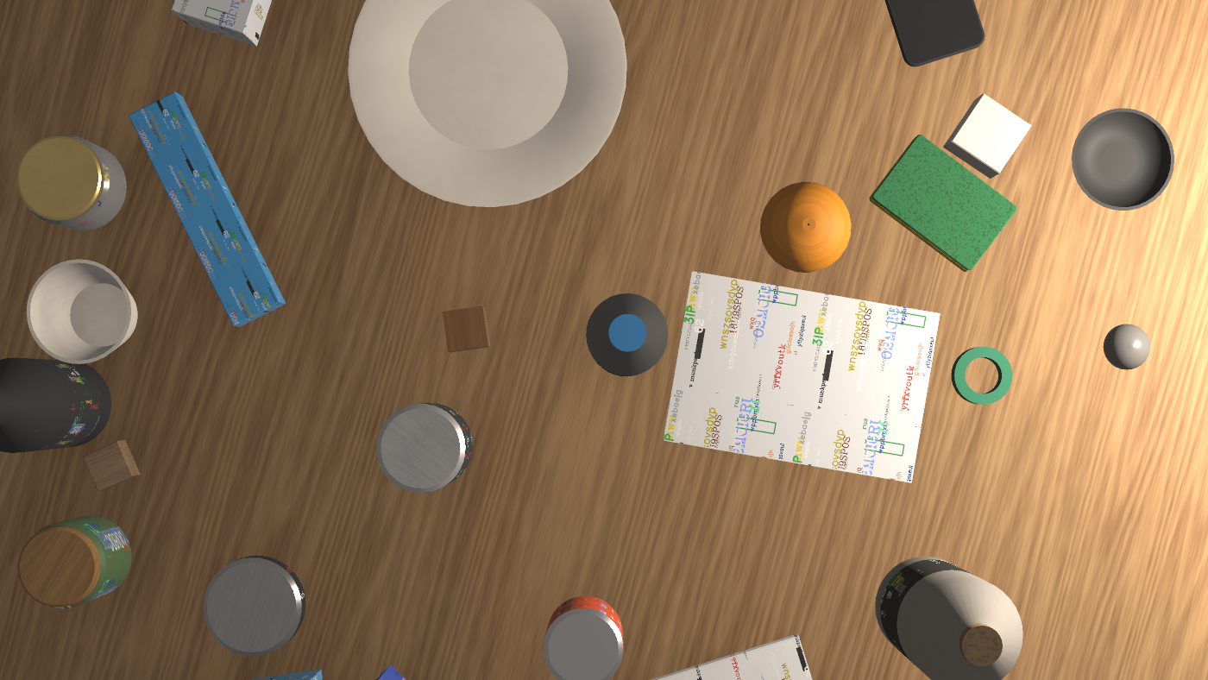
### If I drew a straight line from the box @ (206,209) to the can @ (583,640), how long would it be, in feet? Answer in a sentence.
The distance of the box @ (206,209) from the can @ (583,640) is about 1.6 ft.

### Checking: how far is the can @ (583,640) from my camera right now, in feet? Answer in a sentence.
The can @ (583,640) is at a depth of 6.2 ft.

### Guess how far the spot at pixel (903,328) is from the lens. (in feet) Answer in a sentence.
The spot at pixel (903,328) lies at roughly 6.6 ft from the camera.

